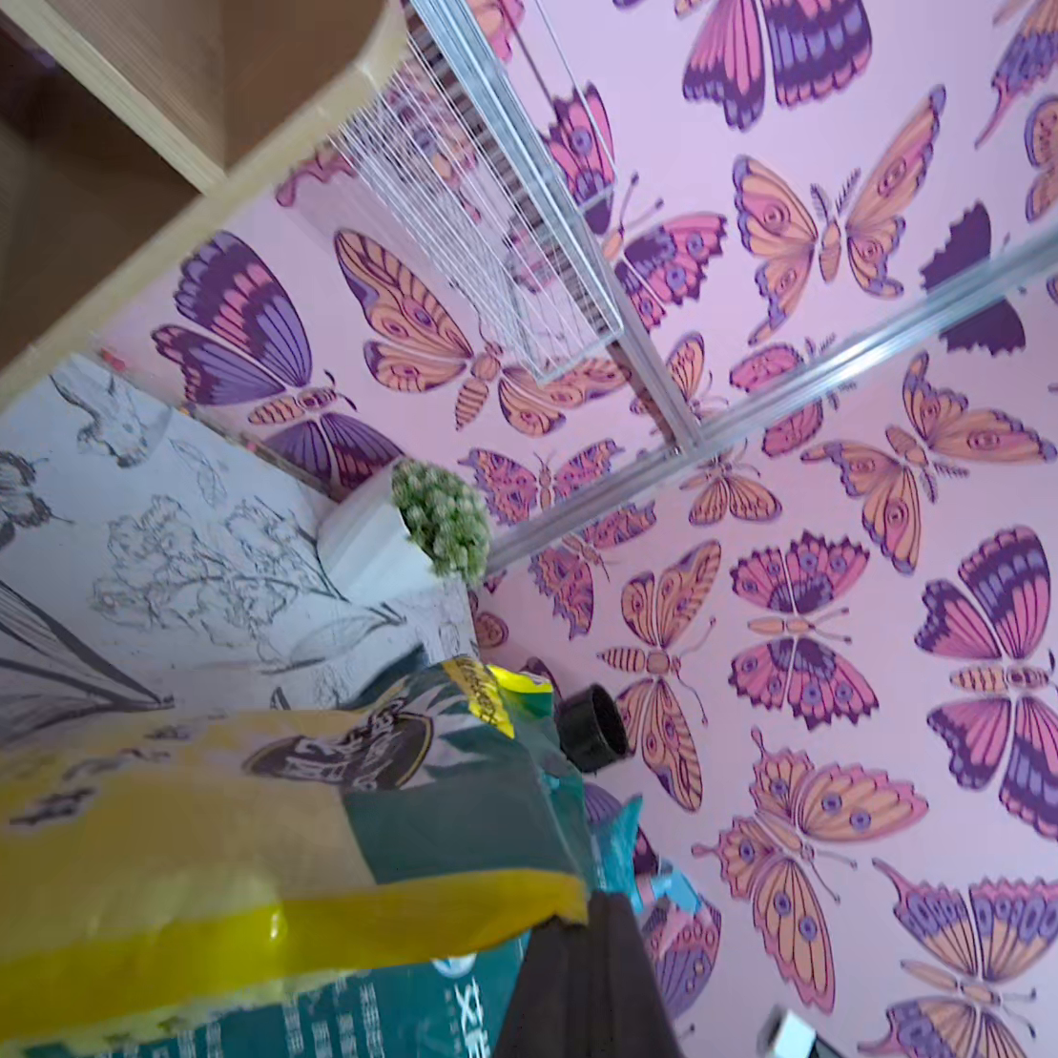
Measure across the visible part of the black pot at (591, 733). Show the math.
Physical span ≈ 8.4 cm
Edge pixels: (574, 695), (607, 765)
Span in the image = √((607 - 574)² + (765 - 695)²) = 77 px
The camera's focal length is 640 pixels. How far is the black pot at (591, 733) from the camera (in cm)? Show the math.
Distance from the camera = focal length · physical span / span in the image = 640 · 8.4 / 77 = 69.8 cm
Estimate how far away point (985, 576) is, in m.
0.723
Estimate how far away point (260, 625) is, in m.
0.577
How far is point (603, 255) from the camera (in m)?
0.638
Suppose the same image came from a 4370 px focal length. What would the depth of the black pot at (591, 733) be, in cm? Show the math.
Distance from the camera = focal length · physical span / span in the image = 4370 · 8.4 / 77 = 476.7 cm
